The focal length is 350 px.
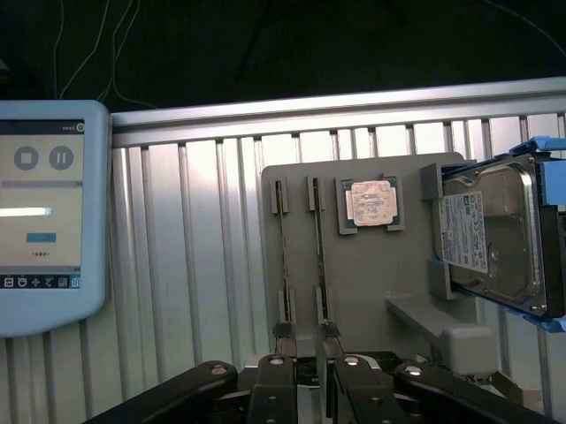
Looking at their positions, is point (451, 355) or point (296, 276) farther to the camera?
point (296, 276)

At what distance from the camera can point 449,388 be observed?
89 millimetres

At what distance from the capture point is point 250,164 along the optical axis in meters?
0.366

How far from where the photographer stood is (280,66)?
1.193 m

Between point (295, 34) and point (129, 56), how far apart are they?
0.593 meters

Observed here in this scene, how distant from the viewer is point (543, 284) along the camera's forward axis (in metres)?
0.206

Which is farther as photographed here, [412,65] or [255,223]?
[412,65]

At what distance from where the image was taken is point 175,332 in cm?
36.2

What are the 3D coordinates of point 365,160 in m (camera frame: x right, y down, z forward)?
(0.085, -0.057, 0.356)

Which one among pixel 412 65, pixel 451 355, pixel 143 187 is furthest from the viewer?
pixel 412 65

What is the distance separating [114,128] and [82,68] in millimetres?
1110

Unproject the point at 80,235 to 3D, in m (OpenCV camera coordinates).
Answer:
(-0.194, 0.018, 0.331)

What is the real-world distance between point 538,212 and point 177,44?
1.288m

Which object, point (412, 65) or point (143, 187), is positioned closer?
point (143, 187)

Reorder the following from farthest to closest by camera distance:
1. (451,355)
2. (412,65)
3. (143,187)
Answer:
(412,65) → (143,187) → (451,355)

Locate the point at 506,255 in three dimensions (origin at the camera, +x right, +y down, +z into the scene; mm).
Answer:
(151, 27, 232)

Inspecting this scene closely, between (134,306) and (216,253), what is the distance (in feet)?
0.338

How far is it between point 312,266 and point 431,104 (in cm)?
21.1

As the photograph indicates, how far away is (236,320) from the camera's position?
36.1 centimetres

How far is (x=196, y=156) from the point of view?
36.7cm

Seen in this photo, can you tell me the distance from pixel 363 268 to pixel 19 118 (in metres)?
0.370

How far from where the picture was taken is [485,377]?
0.272 metres

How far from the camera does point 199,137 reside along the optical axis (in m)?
0.366
